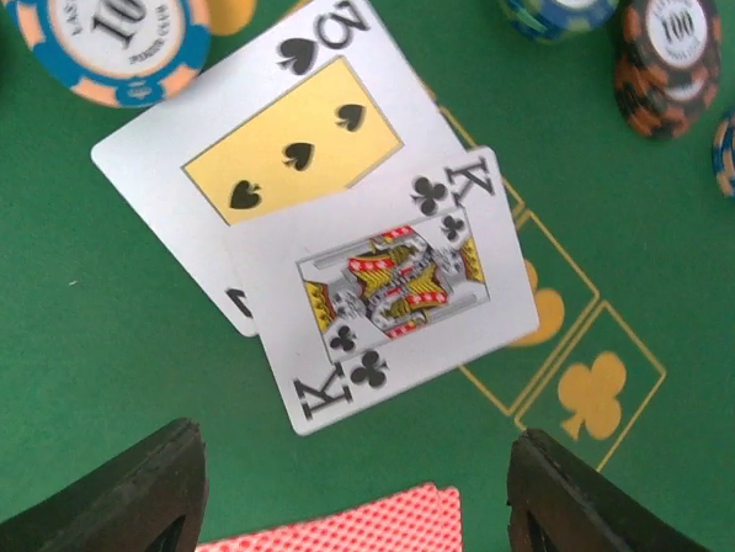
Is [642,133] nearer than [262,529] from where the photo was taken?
No

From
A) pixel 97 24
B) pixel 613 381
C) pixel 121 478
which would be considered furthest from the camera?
pixel 613 381

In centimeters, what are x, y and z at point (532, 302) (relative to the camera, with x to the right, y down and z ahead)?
(5.5, 0.9, 16.3)

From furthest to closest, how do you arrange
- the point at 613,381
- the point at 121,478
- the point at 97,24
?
1. the point at 613,381
2. the point at 97,24
3. the point at 121,478

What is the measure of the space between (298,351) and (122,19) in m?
0.093

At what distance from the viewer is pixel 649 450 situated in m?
0.183

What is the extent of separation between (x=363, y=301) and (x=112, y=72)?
0.086m

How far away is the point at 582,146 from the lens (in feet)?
0.553

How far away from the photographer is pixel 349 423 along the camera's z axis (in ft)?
0.469

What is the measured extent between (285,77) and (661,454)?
0.626 feet

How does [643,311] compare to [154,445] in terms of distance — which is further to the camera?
[643,311]

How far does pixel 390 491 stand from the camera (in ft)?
0.487

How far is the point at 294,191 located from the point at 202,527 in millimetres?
96

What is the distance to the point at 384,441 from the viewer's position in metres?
0.147

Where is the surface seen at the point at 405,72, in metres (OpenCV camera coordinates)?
(0.011, -0.061, 0.146)

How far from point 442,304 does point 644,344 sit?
8.7 cm

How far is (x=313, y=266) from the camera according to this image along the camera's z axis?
0.452 feet

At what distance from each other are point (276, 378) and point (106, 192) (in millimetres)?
66

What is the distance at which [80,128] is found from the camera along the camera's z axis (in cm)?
11.8

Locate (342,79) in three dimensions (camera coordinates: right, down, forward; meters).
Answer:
(-0.007, -0.057, 0.139)

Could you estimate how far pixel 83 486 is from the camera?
0.062m

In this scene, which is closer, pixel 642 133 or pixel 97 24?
pixel 97 24

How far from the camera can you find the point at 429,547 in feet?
0.502
